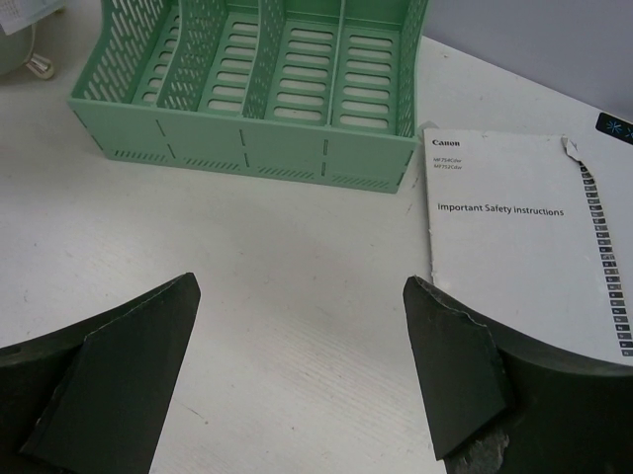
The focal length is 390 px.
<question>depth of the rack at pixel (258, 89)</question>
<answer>42.9 cm</answer>
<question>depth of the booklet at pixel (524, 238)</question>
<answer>38.8 cm</answer>
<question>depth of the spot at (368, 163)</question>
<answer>38.1 cm</answer>
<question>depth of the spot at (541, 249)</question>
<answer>38.5 cm</answer>
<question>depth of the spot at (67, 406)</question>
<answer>7.3 cm</answer>
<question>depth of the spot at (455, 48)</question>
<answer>53.0 cm</answer>
